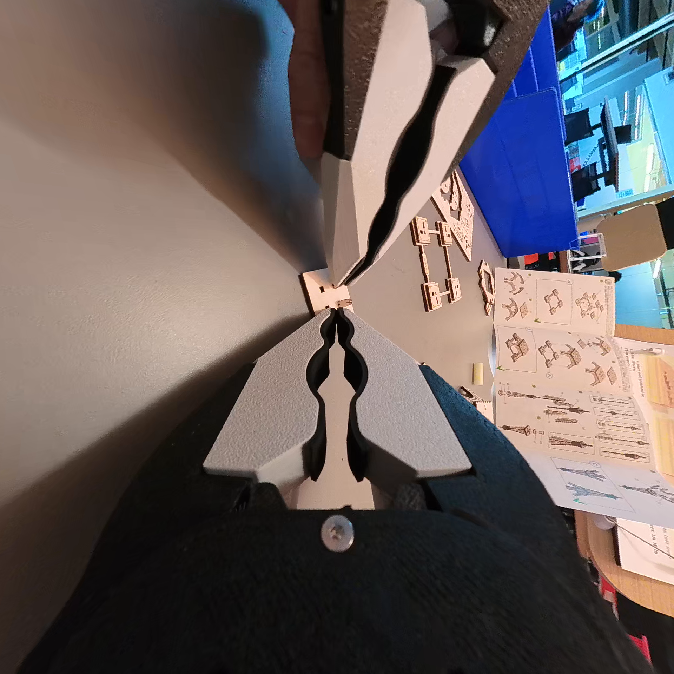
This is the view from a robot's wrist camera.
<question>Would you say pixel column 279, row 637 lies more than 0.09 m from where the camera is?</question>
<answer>No</answer>
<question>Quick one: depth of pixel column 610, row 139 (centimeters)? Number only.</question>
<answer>388.5</answer>
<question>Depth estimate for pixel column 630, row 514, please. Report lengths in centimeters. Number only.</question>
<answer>26.6</answer>
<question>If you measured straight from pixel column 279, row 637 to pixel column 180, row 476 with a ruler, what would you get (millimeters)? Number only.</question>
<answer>37</answer>
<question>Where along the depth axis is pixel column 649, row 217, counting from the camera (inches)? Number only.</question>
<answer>57.6</answer>
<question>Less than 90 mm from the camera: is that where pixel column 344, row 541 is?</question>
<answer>Yes</answer>
